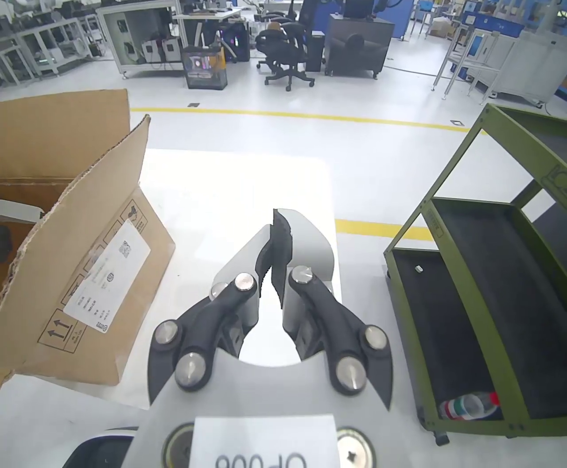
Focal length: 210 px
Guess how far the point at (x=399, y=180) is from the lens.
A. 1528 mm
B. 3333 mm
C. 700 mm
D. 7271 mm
A
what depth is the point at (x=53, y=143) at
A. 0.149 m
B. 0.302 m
B
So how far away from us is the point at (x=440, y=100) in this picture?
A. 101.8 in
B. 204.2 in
A
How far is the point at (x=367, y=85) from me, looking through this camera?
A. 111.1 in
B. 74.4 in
A
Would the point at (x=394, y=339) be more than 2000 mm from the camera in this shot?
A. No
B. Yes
A
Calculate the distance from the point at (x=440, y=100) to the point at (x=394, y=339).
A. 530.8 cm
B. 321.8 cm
B
